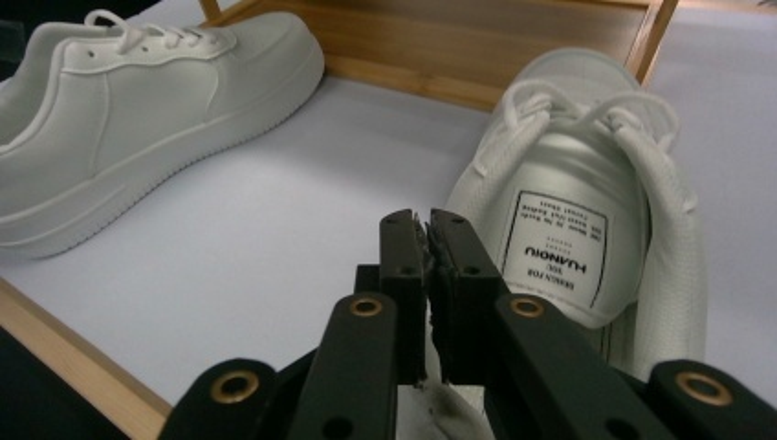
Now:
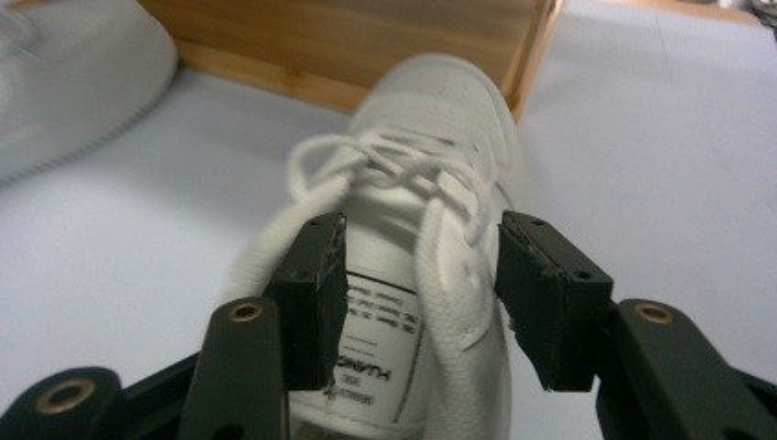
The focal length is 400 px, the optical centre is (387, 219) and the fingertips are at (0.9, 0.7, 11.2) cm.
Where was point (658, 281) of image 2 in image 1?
out of view
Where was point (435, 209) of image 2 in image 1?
[626, 131]
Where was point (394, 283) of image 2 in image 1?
[577, 203]
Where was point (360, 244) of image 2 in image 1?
[545, 175]
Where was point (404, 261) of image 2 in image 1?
[581, 188]
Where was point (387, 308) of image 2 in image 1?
[575, 220]
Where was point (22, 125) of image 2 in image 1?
[222, 111]
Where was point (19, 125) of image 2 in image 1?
[219, 110]
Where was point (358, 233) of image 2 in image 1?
[542, 168]
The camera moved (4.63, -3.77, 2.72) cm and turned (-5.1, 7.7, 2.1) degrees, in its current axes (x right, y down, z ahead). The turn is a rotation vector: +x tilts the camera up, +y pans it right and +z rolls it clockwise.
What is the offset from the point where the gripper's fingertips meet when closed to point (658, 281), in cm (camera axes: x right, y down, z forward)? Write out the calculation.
Same point in image 1: out of view, so can't triangulate
Depth ≈ 20.6 cm
Right of the camera = (x − centre x) × depth / focal length = (658 − 387) × 20.6 / 400 = 14.0 cm
Down from the camera = (y − centre y) × depth / focal length = (281 − 219) × 20.6 / 400 = 3.2 cm
Offset = (right, down, depth) − fingertips = (14.0, 3.2, 20.6) − (0.9, 0.7, 11.2) = (13.1, 2.5, 9.4) cm
Between the fingers? no
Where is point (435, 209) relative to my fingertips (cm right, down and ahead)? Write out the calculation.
Same point in image 1: (626, 131)
Lens distortion: small
Corrected for the turn = (626, 131) rotated by (5.1, -7.7, -2.1) degrees = (559, 93)
Parallax in x = 559 − 435 = 124 px
Pixels from centre = 559 − 387 = 172 px
Depth = (focal length × move right − pixels from centre × move ahead) / parallax = (400 × 4.63 − 172 × 2.72) / 124 = (1852 − 467.84) / 124 = 1384.16 / 124 = 11.2 cm
Right of the camera = (x − centre x) × depth / focal length = (435 − 387) × 11.2 / 400 = 1.3 cm
Down from the camera = (y − centre y) × depth / focal length = (209 − 219) × 11.2 / 400 = -0.3 cm
Offset = (right, down, depth) − fingertips = (1.3, -0.3, 11.2) − (0.9, 0.7, 11.2) = (0.4, -1.0, 0.0) cm
Between the fingers? yes
